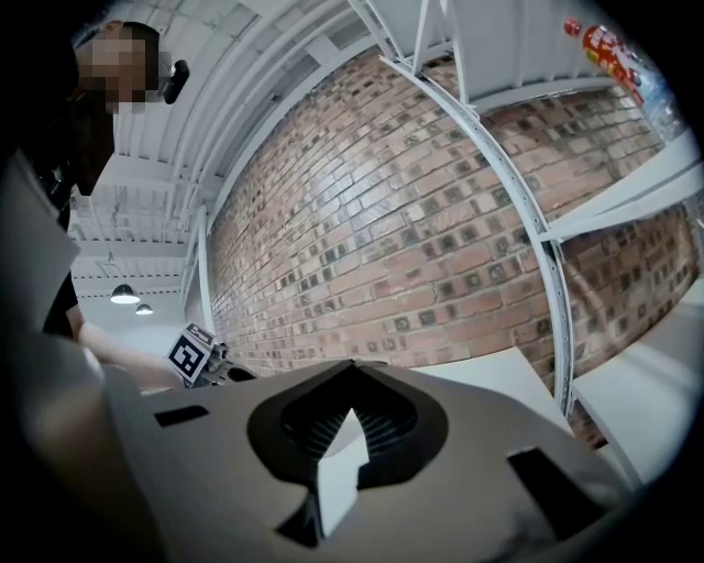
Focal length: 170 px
Q1. what depth is pixel x=409, y=145 at
Tell me briefly.
A1. Pixel x=409, y=145 lies at roughly 17.8 inches from the camera.

Q2. what depth is pixel x=226, y=175 at
Tell me briefly.
A2. Pixel x=226, y=175 lies at roughly 63.7 inches from the camera.

Q3. what depth is pixel x=327, y=359 at
Tell me briefly.
A3. Pixel x=327, y=359 lies at roughly 26.3 inches from the camera.

